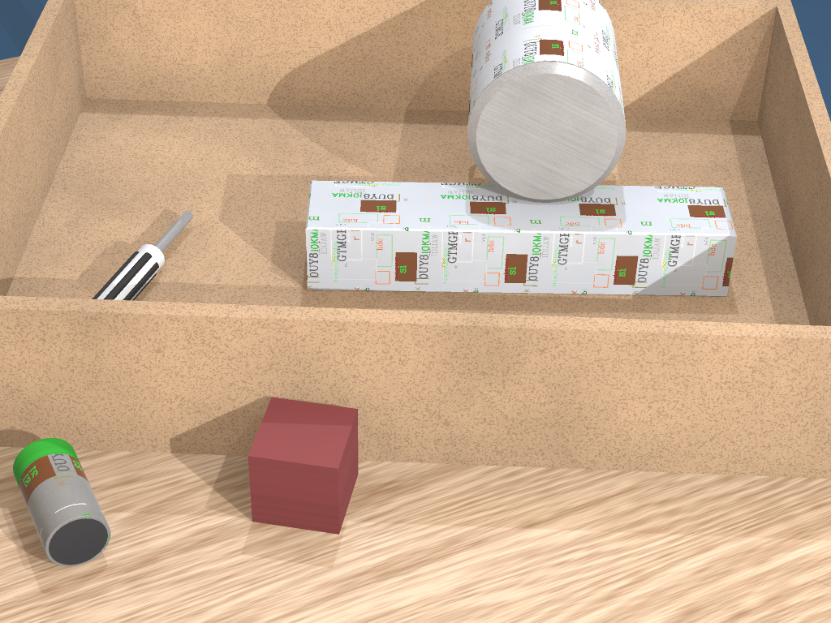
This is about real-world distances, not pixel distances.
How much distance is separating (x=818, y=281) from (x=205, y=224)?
305 mm

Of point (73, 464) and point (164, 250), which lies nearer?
point (73, 464)

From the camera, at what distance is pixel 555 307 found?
76.0 centimetres

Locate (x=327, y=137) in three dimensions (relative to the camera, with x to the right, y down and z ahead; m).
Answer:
(-0.049, -0.097, 0.881)

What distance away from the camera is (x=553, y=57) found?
0.729 m

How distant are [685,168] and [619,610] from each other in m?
0.322

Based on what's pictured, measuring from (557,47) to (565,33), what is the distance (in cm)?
1.8

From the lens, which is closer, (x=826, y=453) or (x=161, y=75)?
(x=826, y=453)

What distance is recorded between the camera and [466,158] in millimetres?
866

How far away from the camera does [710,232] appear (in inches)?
29.45

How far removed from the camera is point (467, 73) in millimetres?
891

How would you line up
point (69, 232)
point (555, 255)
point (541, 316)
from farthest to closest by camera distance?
point (69, 232) → point (555, 255) → point (541, 316)

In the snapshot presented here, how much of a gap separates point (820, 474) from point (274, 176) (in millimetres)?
334

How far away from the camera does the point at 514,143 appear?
0.744m

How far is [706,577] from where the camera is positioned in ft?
2.058

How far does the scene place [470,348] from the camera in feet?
2.093

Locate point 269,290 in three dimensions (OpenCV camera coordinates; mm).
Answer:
(-70, -10, 767)
